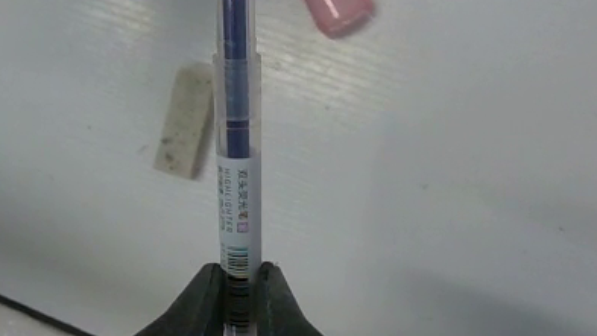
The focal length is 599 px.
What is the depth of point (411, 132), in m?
0.28
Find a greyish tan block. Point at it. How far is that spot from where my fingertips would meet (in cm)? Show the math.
Where the fingertips would meet: at (240, 281), depth ~ 14.9 cm
Greyish tan block: at (183, 117), depth ~ 30.0 cm
Ahead = object depth - fingertip depth = 30.0 - 14.9 = 15.1 cm
Right of the fingertips ~ -3.5 cm
Down from the fingertips ~ -6.2 cm
Distance = sqrt(ahead**2 + right**2 + down**2) = sqrt(15.1**2 + (-3.5)**2 + (-6.2)**2) = 16.7 cm
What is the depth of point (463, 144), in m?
0.28
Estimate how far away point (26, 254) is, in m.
0.34
